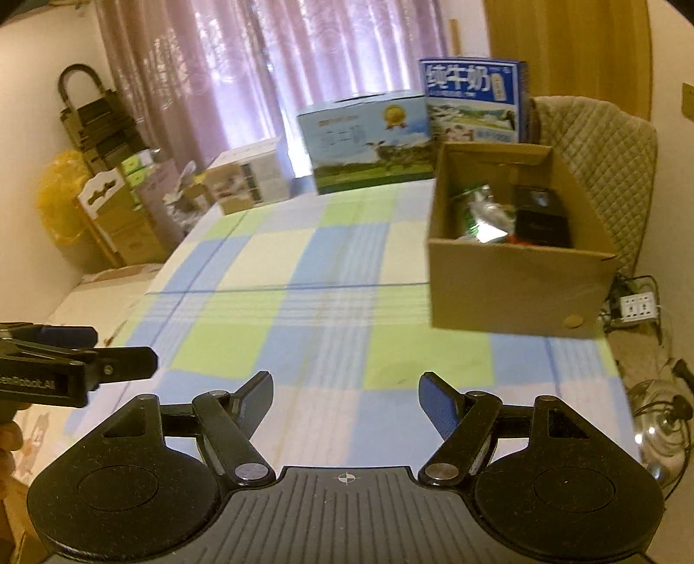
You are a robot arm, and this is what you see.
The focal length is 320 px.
The silver-green foil bag at (x=479, y=212) to the open cardboard box at (x=516, y=282), how far? Report lengths in cm.
Estimated: 22.4cm.
Can you measure the quilted chair at (x=602, y=165) to the black box at (x=541, y=218)? Report lengths in cm.
The distance is about 50.4cm.
In three-dimensional space, how far apart are the spot at (x=577, y=368) and the checked tablecloth at (x=303, y=304)? Report lengths in cm.
Looks like 38.3cm.
Please verify whether the lens is less than 50cm from the black box at (x=541, y=218). True or false?
true
More than 20cm between the camera and the checked tablecloth at (x=303, y=304)? True or false?
true
How far back from the lens is the open cardboard box at (x=516, y=282)? Report lengths in cm.
I'd say 30.7cm.
